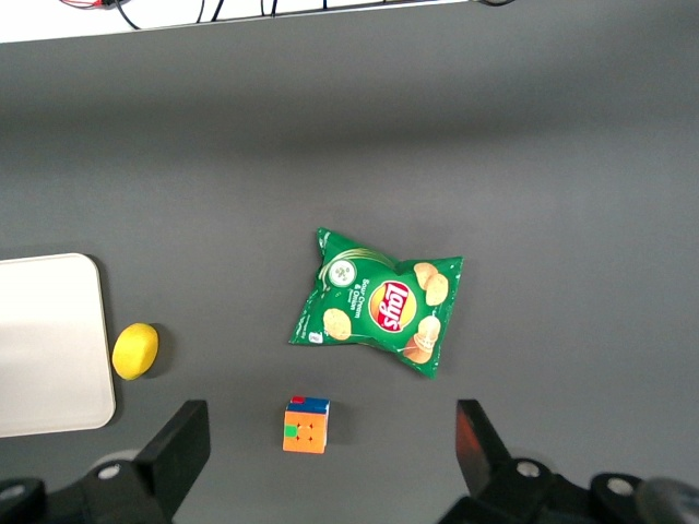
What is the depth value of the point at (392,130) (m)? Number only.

0.590

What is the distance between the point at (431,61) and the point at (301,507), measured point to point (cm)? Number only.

64.9

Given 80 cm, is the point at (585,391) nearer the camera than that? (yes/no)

yes

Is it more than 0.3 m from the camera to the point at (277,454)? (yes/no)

yes

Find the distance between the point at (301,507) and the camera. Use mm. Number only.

626

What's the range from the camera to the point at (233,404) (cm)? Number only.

62.7

